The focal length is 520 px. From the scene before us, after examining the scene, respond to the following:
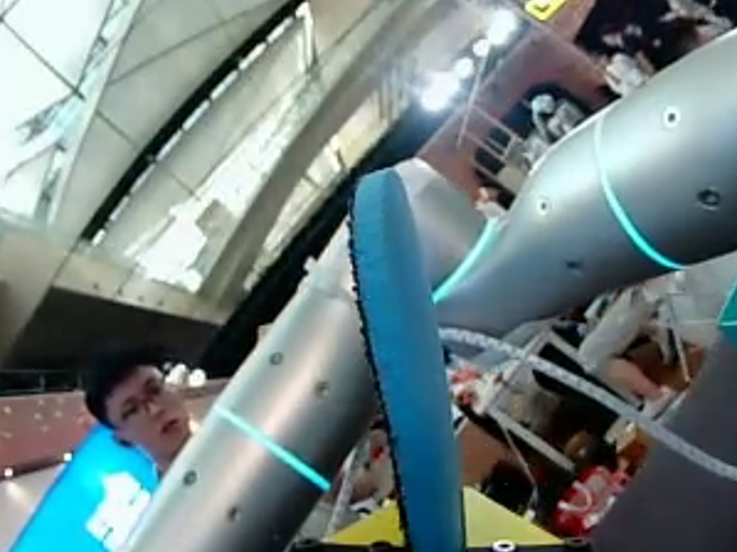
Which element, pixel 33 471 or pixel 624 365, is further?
pixel 33 471

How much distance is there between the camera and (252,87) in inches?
241.48

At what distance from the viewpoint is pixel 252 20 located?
18.716ft

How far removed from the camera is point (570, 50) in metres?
5.601

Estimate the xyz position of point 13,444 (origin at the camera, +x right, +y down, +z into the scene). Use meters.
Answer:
(-2.657, 1.161, 3.011)

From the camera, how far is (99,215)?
5383 mm

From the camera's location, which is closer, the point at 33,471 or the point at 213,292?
the point at 33,471

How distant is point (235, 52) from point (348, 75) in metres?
1.472

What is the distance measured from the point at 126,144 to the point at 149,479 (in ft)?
15.863

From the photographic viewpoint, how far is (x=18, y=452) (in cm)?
298.3

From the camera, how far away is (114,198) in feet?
17.878

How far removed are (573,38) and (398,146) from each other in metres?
2.848

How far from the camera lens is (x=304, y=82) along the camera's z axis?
640.9 centimetres

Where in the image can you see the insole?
(398, 361)

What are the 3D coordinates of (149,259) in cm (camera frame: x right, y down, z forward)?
(-277.3, -22.2, 613.6)

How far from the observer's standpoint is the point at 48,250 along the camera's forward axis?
472.0 centimetres

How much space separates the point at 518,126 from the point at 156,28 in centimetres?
454.3

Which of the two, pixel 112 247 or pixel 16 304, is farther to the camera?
pixel 112 247
